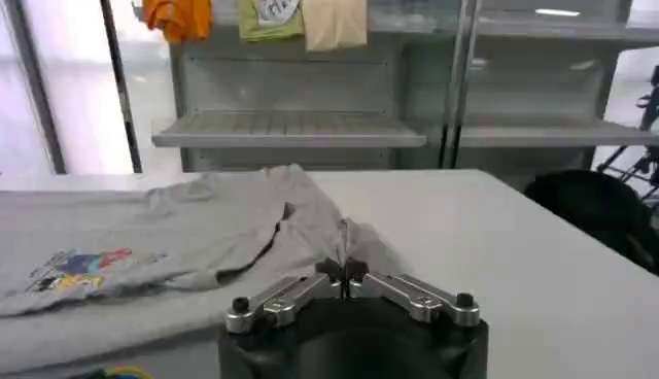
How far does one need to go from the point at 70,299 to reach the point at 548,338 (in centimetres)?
38.9

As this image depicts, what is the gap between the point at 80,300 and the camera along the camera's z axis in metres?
0.279

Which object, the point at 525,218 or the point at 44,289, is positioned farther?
the point at 525,218

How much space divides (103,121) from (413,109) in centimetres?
143.9

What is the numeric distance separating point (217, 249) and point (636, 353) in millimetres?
357

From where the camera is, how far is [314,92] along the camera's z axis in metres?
1.433

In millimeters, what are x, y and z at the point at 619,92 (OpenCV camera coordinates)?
(1348, -488, 1590)

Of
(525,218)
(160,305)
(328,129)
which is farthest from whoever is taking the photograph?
(328,129)

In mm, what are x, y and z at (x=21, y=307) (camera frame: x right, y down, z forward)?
(-250, 89, 271)

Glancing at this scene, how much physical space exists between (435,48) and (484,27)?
15.6 centimetres

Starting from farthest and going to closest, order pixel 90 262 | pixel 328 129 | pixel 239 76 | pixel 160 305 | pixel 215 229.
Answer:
1. pixel 239 76
2. pixel 328 129
3. pixel 215 229
4. pixel 90 262
5. pixel 160 305

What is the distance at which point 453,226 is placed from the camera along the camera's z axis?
437 mm

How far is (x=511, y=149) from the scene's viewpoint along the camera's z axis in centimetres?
157.5

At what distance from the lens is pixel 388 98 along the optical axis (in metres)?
1.473

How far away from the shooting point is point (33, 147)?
1642mm

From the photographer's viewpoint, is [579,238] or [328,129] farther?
[328,129]

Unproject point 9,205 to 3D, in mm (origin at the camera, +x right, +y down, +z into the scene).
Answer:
(-432, 13, 450)

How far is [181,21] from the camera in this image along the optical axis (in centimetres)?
94.9

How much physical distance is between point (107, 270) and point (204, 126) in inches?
38.17

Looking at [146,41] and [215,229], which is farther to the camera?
[146,41]

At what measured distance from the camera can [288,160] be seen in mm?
1501

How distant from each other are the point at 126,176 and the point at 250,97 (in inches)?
36.53

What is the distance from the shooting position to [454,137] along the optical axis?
1.071 meters
